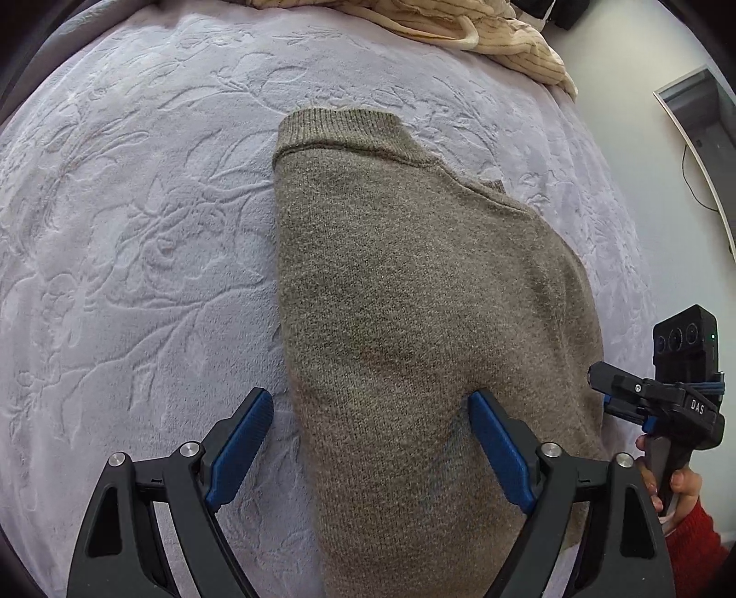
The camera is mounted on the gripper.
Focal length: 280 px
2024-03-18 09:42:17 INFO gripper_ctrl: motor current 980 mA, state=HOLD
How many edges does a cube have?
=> A cube has 12 edges.
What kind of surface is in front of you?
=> It's a soft, pale lavender-grey cover with a raised leafy pattern, apparently on a bed.
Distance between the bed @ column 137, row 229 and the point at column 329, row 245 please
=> I'd say 0.102 m.
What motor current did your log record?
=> The log recorded a motor current of 980 mA.
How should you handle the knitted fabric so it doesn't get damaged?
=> Grip it gently and lift it slowly, so the knit doesn't stretch or snag.
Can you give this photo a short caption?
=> Folding a knit garment
